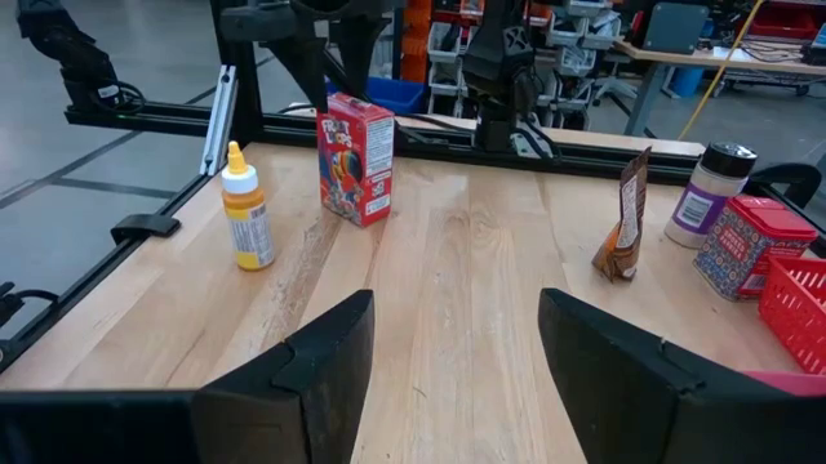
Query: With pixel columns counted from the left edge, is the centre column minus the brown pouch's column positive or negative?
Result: negative
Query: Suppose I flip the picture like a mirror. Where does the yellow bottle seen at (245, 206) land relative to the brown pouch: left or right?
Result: right
